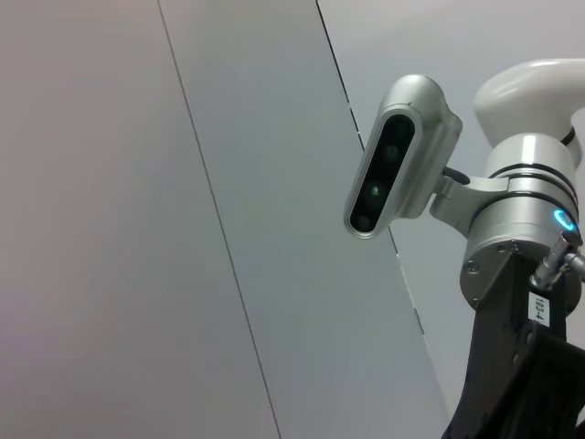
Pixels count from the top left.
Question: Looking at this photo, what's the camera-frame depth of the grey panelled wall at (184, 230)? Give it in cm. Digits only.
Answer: 59.2

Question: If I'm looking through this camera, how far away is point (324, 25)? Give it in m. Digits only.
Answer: 0.967

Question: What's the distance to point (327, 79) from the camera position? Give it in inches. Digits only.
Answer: 36.3

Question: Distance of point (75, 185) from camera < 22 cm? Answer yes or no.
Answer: no

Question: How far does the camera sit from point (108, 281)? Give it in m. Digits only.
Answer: 0.505

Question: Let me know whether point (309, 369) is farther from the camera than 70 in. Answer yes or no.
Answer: no

